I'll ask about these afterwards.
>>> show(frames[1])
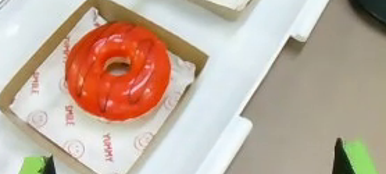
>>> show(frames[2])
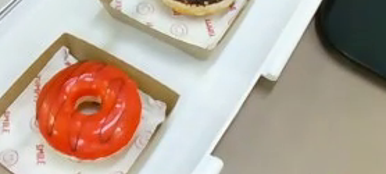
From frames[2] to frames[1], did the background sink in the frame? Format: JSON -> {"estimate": "no"}
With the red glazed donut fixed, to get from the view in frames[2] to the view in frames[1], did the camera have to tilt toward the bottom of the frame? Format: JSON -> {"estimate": "yes"}
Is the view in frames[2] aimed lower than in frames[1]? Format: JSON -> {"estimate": "no"}
